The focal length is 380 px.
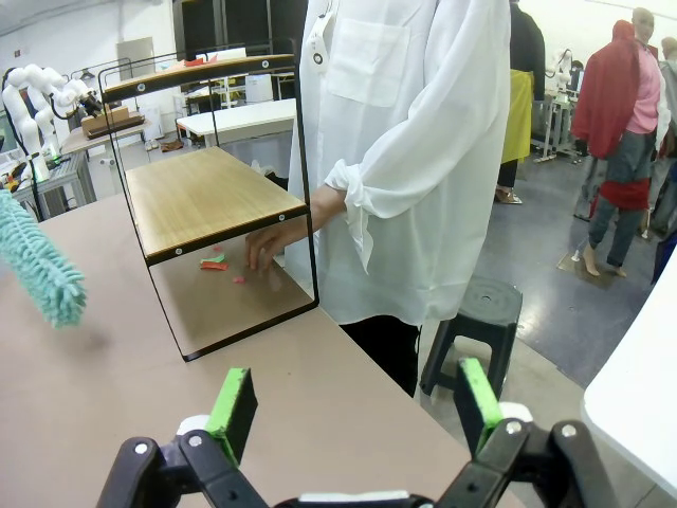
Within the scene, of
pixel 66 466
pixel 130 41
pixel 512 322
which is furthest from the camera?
pixel 130 41

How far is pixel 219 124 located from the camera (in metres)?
1.81

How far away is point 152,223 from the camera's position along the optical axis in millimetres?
444

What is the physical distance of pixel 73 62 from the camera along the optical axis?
4454 millimetres

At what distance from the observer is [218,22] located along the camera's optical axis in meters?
5.91

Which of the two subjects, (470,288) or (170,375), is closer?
(170,375)

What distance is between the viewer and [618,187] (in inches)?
65.80

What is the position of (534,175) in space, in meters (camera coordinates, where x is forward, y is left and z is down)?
(3.424, -1.969, -0.894)

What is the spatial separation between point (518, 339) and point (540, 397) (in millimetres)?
345

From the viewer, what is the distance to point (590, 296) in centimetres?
180.1

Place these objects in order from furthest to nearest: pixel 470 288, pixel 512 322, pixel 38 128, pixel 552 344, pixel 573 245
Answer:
pixel 573 245
pixel 38 128
pixel 552 344
pixel 470 288
pixel 512 322

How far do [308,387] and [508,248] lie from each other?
2.17 meters

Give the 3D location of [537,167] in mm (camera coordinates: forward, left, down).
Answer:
(3597, -2118, -1024)

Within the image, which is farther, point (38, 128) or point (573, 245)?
point (573, 245)

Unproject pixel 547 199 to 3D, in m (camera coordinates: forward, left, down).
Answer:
(2.910, -1.789, -0.553)

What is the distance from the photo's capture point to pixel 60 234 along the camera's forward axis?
32.29 inches

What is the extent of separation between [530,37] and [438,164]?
2.46 m

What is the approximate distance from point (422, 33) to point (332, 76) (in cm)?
16.1

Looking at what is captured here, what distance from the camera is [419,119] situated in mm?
441

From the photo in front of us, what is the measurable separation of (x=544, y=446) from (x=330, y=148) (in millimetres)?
561

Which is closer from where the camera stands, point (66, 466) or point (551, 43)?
point (66, 466)

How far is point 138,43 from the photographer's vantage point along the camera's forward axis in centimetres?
508.1

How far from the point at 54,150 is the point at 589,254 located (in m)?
3.51
